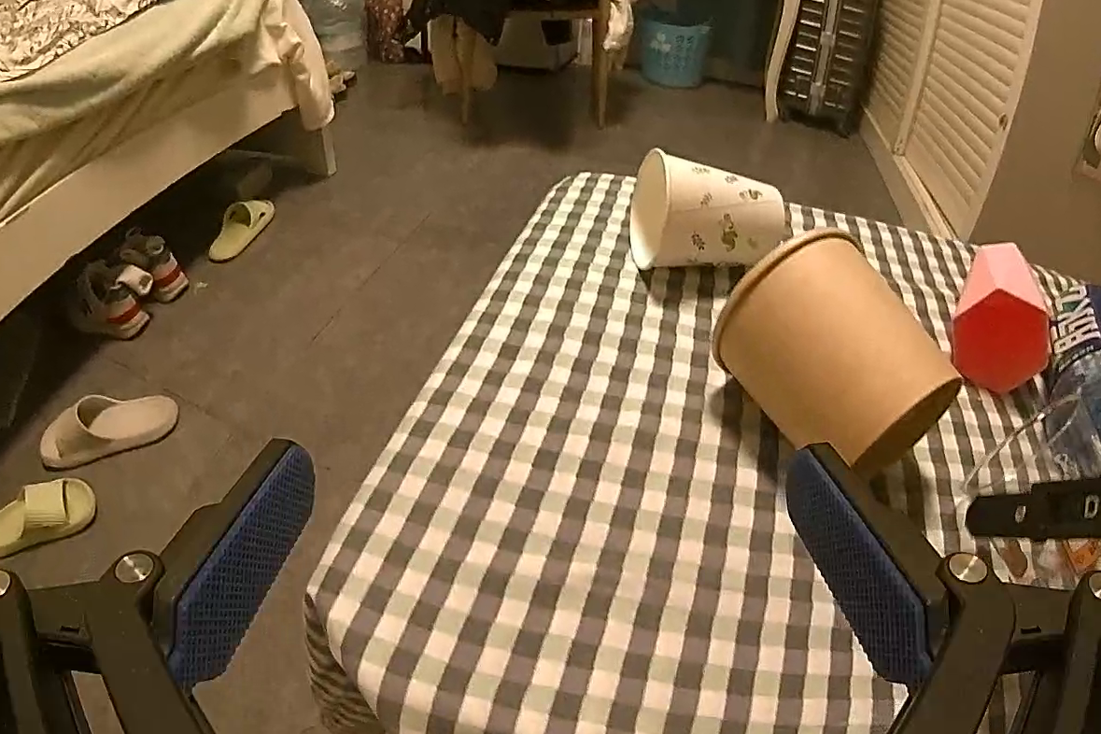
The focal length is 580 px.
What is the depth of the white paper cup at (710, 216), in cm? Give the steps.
Real size ≈ 5.9 cm
Edge pixels: (708, 165), (712, 266)
Apparent size = sqrt((712 - 708)^2 + (266 - 165)^2) = 101 px
Distance = focal length * real size / apparent size = 580 * 5.9 / 101 = 33.9 cm
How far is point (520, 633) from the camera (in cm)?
17.3
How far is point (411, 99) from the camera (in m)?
2.100
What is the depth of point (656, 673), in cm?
16.1
